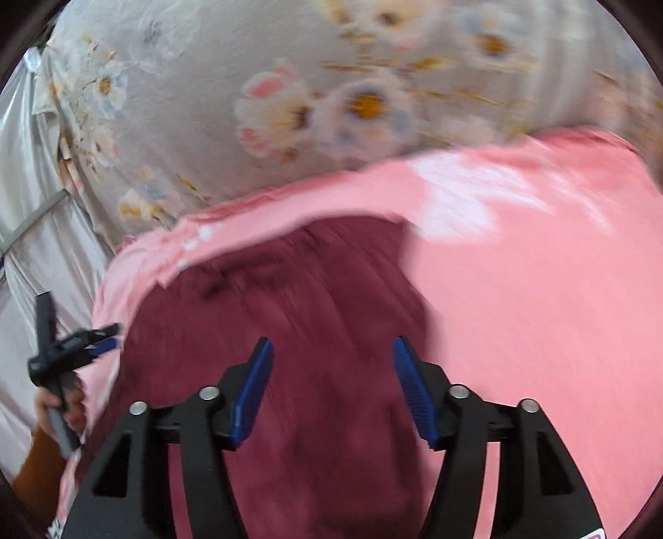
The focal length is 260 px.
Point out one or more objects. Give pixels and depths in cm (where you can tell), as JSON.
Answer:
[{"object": "orange-brown sleeve", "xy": [37, 463]}, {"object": "maroon puffer jacket", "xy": [298, 314], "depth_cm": 27.6}, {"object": "pink blanket", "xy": [539, 314], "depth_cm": 17.8}, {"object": "grey floral bedsheet", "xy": [249, 83], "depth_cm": 35.1}]

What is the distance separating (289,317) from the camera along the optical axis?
0.278m

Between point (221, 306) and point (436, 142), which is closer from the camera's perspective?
point (221, 306)

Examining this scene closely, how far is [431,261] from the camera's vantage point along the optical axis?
0.922ft

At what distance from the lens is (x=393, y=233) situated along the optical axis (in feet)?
1.034

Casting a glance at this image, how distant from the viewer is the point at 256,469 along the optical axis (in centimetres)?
16.9

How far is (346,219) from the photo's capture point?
1.199ft

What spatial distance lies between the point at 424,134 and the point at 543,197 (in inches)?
11.23

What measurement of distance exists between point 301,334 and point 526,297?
0.230 meters

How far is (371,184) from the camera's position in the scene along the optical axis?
46.5 cm

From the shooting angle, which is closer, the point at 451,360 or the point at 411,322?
the point at 451,360

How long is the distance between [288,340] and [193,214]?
1.943 ft

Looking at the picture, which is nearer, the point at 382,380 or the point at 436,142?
the point at 382,380

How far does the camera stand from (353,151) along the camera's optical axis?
1.616 feet

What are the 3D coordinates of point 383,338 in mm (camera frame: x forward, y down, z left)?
(220, 53, -44)

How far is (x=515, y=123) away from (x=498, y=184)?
199mm

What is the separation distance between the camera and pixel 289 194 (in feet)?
1.836

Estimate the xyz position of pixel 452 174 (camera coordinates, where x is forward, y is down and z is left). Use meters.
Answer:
(0.397, -0.186, -0.212)
